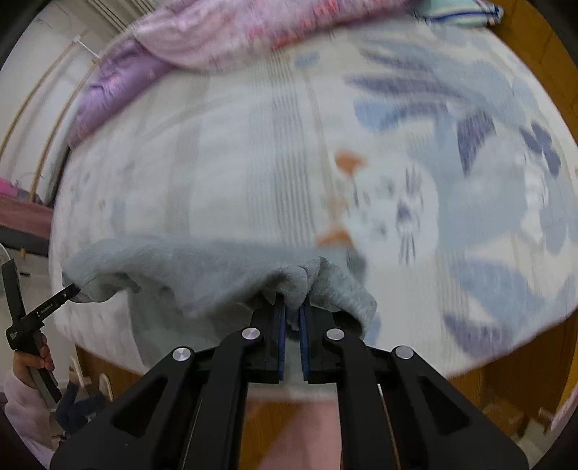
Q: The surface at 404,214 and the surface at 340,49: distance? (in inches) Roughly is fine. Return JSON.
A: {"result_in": 17}
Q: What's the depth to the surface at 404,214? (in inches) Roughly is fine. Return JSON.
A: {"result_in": 11}
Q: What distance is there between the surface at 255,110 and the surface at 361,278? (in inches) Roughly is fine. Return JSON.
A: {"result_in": 14}
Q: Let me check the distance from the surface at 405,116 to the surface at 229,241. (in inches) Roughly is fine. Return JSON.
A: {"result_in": 14}
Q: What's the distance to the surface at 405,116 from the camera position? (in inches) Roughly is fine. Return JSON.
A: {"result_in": 12}
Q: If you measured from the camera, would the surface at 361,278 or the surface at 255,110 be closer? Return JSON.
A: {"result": "surface at 361,278"}
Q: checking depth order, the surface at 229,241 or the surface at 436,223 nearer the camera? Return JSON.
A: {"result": "surface at 436,223"}
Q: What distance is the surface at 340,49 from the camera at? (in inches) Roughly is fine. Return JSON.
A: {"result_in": 15}
